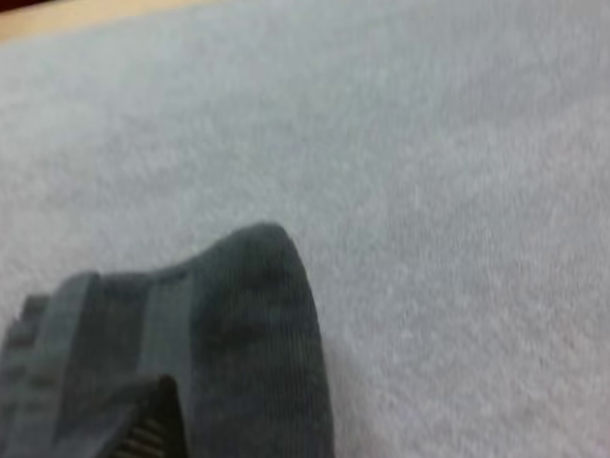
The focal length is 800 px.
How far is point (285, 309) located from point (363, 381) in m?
0.05

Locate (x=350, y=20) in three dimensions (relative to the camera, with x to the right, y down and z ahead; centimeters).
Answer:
(3.3, -15.4, 58.8)

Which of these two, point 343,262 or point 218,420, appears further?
point 343,262

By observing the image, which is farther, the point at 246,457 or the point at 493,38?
the point at 493,38

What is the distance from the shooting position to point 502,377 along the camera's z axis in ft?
1.19

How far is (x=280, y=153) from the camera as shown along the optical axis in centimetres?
49.7

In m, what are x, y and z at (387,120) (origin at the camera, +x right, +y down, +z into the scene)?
(0.052, -0.069, 0.502)

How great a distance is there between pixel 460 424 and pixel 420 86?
24.9 centimetres

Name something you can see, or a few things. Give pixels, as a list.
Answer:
- folded towel [178, 383]

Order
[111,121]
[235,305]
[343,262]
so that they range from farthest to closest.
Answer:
[111,121]
[343,262]
[235,305]

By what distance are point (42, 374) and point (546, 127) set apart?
0.31 metres

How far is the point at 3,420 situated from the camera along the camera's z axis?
1.153ft

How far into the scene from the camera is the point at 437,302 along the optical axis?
1.304 feet

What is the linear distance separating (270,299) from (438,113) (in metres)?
0.20

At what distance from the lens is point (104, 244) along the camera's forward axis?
46.8 centimetres

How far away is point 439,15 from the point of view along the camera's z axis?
574 mm

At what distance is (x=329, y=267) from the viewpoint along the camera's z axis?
1.395 feet

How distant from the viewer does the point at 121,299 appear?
1.281ft
